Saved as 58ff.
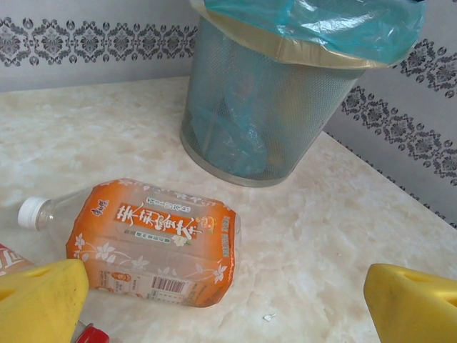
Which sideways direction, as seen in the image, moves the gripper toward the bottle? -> left
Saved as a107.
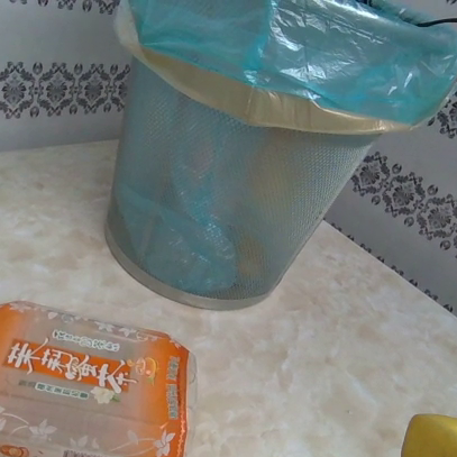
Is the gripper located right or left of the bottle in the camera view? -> right
